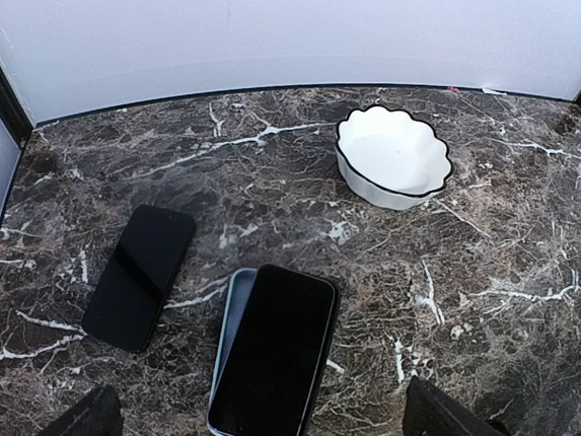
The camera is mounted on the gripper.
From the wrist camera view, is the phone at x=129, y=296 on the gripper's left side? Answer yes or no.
Yes
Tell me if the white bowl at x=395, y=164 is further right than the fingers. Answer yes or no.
Yes
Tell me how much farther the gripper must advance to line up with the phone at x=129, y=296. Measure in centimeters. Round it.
Roughly 19 centimeters ahead of the tips.
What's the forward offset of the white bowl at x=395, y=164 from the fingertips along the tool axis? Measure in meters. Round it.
0.32 meters from the fingertips.
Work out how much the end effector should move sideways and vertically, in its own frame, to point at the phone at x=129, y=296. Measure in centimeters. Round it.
It's 12 centimeters to the left and 10 centimeters down.
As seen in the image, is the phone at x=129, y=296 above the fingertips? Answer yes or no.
Yes.
